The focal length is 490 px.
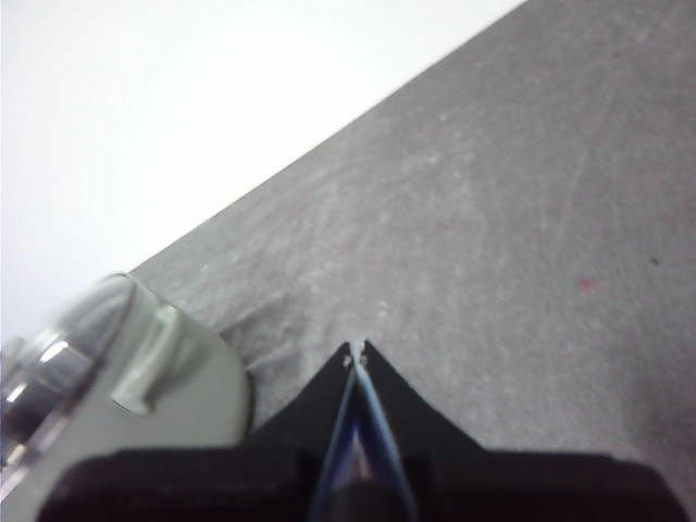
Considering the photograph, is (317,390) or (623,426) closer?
(317,390)

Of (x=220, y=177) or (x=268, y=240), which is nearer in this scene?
(x=268, y=240)

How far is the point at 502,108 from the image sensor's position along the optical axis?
49.6 centimetres

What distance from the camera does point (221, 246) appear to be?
76.9 centimetres

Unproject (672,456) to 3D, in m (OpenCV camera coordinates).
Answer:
(0.132, 0.082, 0.205)

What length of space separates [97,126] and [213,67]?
24.3 cm

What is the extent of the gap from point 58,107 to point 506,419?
0.868 meters

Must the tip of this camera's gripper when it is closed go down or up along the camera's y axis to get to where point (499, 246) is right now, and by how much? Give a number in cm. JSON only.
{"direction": "up", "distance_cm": 3.6}

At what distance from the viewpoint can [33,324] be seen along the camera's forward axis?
3.872 feet

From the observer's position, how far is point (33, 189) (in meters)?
0.928

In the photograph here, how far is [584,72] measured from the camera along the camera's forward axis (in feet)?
1.458

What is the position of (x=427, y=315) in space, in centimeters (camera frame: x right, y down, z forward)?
(5.2, 4.1, 35.7)

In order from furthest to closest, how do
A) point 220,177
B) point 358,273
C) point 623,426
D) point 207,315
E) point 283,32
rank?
point 220,177, point 283,32, point 207,315, point 358,273, point 623,426

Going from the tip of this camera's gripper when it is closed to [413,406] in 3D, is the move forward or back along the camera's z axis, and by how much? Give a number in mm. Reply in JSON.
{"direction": "back", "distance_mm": 40}

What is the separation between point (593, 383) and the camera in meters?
0.247

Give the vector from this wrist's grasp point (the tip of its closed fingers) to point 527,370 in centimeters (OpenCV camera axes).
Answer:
(9.6, 3.6, 14.2)

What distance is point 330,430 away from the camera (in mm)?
84

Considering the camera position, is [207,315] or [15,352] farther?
[207,315]

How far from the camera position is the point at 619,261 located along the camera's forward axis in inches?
11.24

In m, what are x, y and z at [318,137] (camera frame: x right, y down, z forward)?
(-0.064, -0.203, 0.817)

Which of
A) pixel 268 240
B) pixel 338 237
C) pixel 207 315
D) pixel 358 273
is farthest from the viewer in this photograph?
pixel 268 240

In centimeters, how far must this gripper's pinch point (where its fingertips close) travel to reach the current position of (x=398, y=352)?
22.3

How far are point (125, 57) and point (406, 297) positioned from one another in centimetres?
64.1

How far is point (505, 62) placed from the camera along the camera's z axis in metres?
0.567

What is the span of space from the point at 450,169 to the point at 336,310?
7.03 inches

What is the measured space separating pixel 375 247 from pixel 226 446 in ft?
0.714
